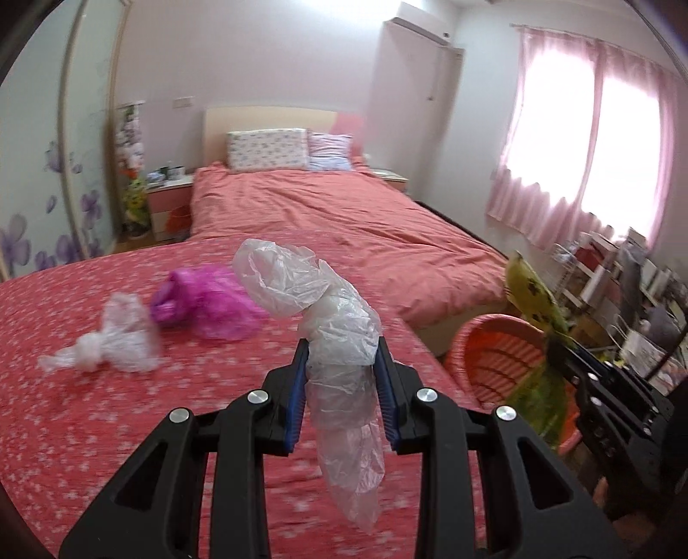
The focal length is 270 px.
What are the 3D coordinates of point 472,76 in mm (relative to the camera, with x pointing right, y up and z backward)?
(1492, 2358, -2093)

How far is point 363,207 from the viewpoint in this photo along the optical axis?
1536 millimetres

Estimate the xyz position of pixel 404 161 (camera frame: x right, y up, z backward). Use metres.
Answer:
(0.724, 1.415, -2.862)

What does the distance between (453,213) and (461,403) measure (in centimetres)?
302.4

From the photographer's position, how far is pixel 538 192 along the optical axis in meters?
1.85

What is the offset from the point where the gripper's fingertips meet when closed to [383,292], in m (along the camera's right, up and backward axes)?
(0.124, 0.001, -0.684)

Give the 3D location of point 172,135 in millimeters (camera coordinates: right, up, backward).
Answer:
(-1442, 1231, -1650)

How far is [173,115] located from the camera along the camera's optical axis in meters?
1.55

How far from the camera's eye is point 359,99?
2208 mm

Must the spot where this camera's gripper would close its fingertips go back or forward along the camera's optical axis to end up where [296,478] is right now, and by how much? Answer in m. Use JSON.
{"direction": "forward", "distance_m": 0.041}

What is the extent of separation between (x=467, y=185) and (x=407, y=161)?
0.76 meters

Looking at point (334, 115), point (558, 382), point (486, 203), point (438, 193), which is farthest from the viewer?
point (438, 193)

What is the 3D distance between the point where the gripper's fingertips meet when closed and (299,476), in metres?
0.14

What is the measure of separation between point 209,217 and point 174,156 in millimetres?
1231

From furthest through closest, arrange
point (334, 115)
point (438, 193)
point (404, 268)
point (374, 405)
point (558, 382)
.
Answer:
point (438, 193) → point (334, 115) → point (404, 268) → point (558, 382) → point (374, 405)

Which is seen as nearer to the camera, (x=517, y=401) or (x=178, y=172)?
(x=517, y=401)

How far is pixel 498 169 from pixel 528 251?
86.5 centimetres

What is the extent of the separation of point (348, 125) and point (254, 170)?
105.4 centimetres

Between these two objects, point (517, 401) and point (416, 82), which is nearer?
point (517, 401)

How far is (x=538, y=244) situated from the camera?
6.271 feet

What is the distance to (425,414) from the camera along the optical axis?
6.9 cm

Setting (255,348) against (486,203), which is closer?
(255,348)

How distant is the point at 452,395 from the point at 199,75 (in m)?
2.54

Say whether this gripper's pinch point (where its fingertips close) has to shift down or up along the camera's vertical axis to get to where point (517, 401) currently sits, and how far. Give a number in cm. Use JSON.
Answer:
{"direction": "down", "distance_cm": 4.9}

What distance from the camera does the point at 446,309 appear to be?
2.828ft

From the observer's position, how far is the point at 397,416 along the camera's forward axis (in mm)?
70

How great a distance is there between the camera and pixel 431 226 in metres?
1.44
